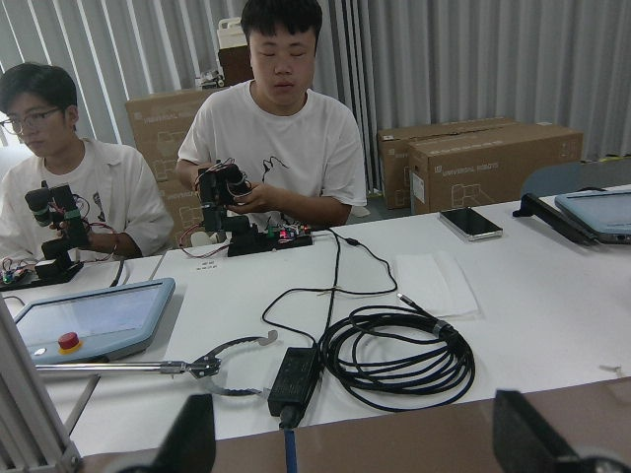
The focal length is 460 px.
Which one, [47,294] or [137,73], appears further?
[137,73]

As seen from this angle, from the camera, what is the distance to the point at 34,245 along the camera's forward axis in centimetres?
134.9

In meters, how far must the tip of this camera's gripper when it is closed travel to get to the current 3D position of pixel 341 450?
0.316

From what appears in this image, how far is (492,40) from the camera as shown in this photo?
3152 mm

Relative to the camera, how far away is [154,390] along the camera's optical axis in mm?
665

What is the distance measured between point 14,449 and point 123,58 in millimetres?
3013

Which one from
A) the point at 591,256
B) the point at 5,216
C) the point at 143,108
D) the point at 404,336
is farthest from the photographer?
the point at 143,108

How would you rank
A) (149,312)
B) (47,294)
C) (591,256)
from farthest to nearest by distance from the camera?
(47,294) → (591,256) → (149,312)

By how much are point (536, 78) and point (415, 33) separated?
95.2 cm

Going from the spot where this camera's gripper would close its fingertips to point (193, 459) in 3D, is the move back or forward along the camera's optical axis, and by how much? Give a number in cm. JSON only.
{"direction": "back", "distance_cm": 4.0}

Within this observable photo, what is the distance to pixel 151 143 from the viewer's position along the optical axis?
2.701 m

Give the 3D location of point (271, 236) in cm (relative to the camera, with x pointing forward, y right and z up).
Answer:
(109.4, -11.0, 0.1)

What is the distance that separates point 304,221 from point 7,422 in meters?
0.974

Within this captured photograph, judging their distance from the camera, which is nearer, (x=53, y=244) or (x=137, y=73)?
(x=53, y=244)

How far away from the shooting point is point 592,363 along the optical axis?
60.9 centimetres

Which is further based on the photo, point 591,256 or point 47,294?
point 47,294

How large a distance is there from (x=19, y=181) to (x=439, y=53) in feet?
8.961

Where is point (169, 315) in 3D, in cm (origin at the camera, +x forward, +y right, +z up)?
(84.9, -27.5, -14.7)

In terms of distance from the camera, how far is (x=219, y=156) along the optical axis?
4.497ft

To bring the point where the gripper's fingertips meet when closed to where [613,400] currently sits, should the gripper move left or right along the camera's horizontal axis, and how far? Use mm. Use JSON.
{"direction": "right", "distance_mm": 283}

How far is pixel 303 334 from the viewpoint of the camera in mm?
743

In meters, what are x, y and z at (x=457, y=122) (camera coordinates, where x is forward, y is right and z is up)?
(3.296, 1.008, 0.819)

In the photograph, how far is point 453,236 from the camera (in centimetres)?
100.5

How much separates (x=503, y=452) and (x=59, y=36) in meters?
3.457

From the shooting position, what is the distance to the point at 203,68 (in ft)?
9.853

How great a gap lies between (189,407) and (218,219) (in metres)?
0.945

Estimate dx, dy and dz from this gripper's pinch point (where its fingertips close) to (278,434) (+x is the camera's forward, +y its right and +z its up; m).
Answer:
(0.307, -0.052, -0.144)
